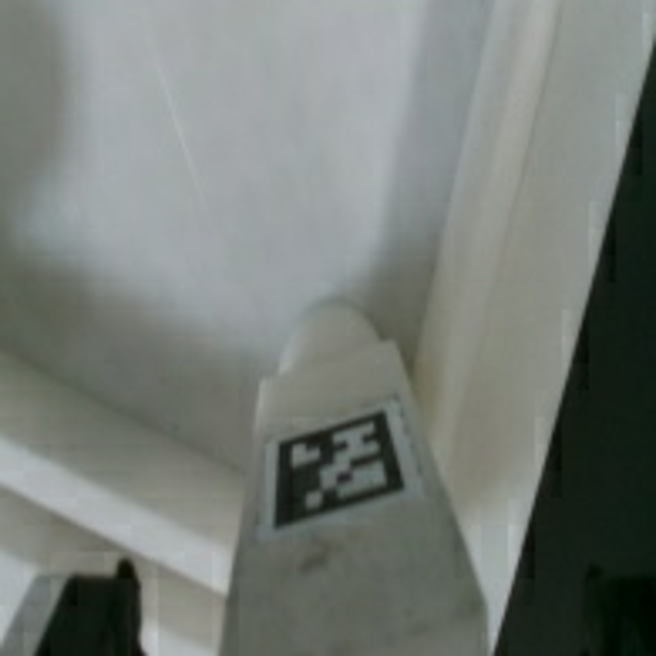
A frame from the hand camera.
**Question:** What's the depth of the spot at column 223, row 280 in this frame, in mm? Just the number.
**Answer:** 144

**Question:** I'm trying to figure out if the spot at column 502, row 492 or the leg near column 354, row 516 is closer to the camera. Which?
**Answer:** leg near column 354, row 516

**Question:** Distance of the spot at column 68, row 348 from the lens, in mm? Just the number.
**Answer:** 145

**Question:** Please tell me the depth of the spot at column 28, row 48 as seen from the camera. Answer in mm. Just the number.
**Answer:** 134

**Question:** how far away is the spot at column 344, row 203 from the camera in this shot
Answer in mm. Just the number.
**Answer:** 143

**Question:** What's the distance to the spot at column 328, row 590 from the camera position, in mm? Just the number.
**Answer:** 68

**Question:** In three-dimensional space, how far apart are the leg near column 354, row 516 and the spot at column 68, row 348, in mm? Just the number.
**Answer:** 102

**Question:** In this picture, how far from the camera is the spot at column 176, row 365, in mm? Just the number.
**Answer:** 147

